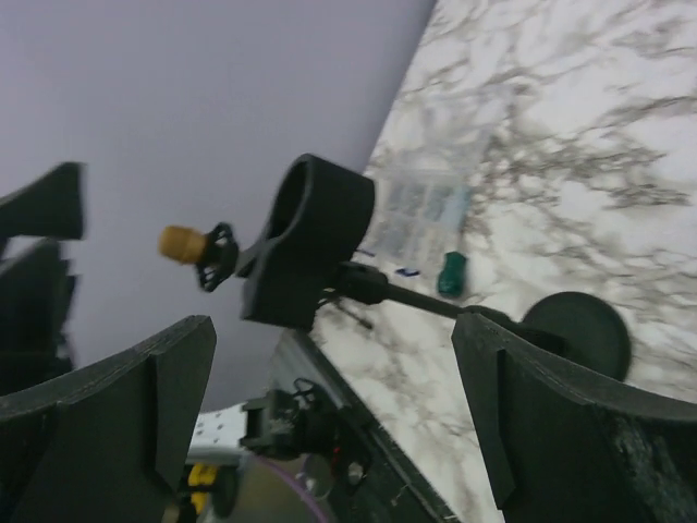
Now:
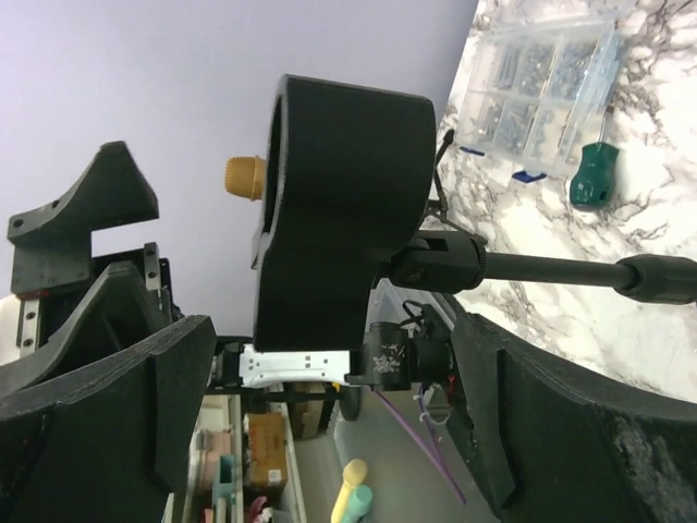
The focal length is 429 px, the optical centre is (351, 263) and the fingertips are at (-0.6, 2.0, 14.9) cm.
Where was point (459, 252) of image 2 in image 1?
[374, 274]
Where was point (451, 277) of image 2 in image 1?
[367, 290]
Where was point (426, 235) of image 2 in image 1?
[353, 264]
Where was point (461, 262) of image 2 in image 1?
[375, 280]
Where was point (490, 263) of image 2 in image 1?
[392, 287]
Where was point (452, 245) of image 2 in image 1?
[370, 271]
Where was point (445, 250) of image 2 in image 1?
[366, 272]
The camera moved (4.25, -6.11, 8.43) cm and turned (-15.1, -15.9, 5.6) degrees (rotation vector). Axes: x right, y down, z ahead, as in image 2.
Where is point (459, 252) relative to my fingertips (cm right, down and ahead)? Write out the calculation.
In image 1: (374, 274)
Lens distortion: small
Corrected for the turn = (374, 274) rotated by (15.1, 15.9, -5.6) degrees = (497, 147)
Shift in y = 147 - 252 = -105 px
Pixels from centre = 147 - 263 = -116 px
Depth = (focal length * move down - pixels from centre * move ahead) / shift = (429 * (-6.11) - (-116) * 8.43) / (-105) = (-2621.19 - (-977.88)) / (-105) = -1643.31 / (-105) = 15.7 cm
Right of the camera = (x - centre x) * depth / focal length = (459 - 351) * 15.7 / 429 = 4.0 cm
Down from the camera = (y - centre y) * depth / focal length = (252 - 263) * 15.7 / 429 = -0.4 cm
Offset = (right, down, depth) - fingertips = (4.0, -0.4, 15.7) - (-0.6, 2.0, 14.9) = (4.6, -2.4, 0.8) cm
If I closed now, would that point be between the fingertips? no
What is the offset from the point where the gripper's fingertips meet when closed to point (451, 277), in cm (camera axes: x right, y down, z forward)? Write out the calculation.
In image 1: (367, 290)
Lens distortion: small
Corrected for the turn = (367, 290) rotated by (15.1, 15.9, -5.6) degrees = (490, 166)
Shift in y = 166 - 277 = -111 px
Pixels from centre = 166 - 263 = -97 px
Depth = (focal length * move down - pixels from centre * move ahead) / shift = (429 * (-6.11) - (-97) * 8.43) / (-111) = (-2621.19 - (-817.71)) / (-111) = -1803.48 / (-111) = 16.2 cm
Right of the camera = (x - centre x) * depth / focal length = (451 - 351) * 16.2 / 429 = 3.8 cm
Down from the camera = (y - centre y) * depth / focal length = (277 - 263) * 16.2 / 429 = 0.5 cm
Offset = (right, down, depth) - fingertips = (3.8, 0.5, 16.2) - (-0.6, 2.0, 14.9) = (4.4, -1.5, 1.3) cm
If I closed now, would that point be between the fingertips? no
